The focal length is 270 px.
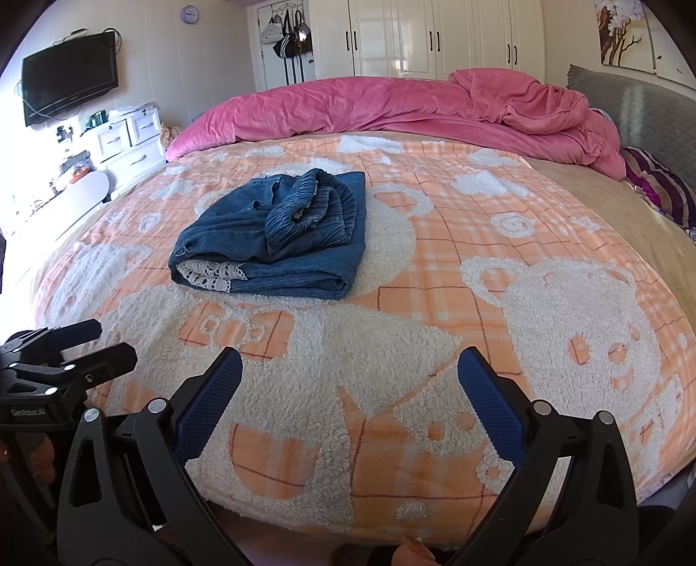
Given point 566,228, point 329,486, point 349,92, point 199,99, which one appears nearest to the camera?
point 329,486

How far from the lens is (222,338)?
0.612 ft

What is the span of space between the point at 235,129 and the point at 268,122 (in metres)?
0.128

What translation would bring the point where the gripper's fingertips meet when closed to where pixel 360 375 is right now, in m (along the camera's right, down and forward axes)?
(0.007, 0.023, 0.029)

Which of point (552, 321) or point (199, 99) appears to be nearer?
point (552, 321)

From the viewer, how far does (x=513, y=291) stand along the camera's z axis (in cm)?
19.6

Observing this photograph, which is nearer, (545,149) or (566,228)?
(566,228)

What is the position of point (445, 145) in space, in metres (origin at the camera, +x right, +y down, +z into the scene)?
(0.217, -0.293, 0.514)

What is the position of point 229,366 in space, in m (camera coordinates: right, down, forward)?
(-0.047, 0.035, 0.096)

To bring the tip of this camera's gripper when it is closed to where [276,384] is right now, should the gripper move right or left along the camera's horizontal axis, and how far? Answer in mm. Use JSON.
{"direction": "left", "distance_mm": 46}

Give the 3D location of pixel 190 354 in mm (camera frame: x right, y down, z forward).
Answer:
(-122, 59, 176)

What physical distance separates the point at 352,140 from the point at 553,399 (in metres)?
0.588

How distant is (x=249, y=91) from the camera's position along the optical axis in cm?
256.6

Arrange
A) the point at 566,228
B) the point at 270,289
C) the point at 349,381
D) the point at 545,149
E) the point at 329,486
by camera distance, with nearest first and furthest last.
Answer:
the point at 329,486
the point at 349,381
the point at 270,289
the point at 566,228
the point at 545,149

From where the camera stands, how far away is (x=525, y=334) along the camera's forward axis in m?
0.160

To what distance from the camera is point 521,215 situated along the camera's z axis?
0.299 meters

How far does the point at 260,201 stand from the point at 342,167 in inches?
8.61

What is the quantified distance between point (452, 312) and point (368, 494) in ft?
0.449

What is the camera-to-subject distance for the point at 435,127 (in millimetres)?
675

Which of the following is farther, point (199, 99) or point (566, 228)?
point (199, 99)

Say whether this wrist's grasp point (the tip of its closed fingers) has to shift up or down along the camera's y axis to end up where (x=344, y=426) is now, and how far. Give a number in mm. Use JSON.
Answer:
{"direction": "down", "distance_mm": 47}

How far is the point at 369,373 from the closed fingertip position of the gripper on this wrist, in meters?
0.039

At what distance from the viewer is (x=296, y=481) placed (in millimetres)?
115

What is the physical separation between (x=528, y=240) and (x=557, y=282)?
75 mm

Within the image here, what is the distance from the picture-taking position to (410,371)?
0.155m

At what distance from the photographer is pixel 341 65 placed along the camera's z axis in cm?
201.4

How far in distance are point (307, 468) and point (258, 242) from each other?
0.559 ft
